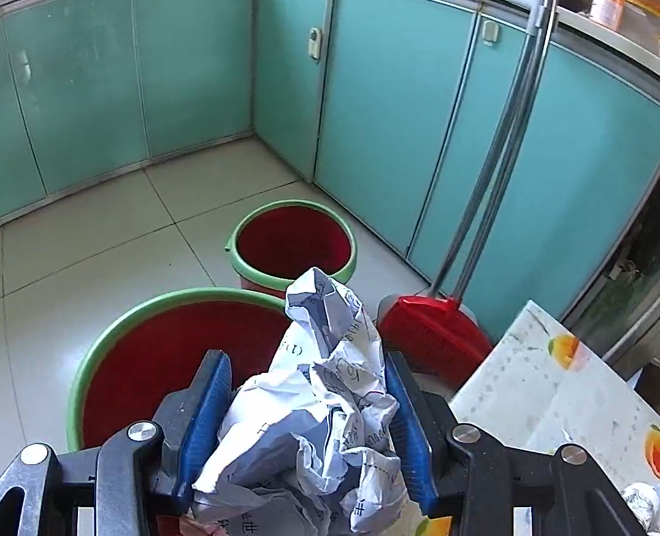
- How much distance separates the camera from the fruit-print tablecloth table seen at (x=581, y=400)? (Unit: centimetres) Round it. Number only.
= 32
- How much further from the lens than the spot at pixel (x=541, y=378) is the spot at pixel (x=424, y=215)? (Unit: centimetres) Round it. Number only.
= 58
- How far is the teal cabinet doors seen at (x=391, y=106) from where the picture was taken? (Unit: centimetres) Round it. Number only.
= 85
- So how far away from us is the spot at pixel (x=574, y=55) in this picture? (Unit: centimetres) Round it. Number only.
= 46
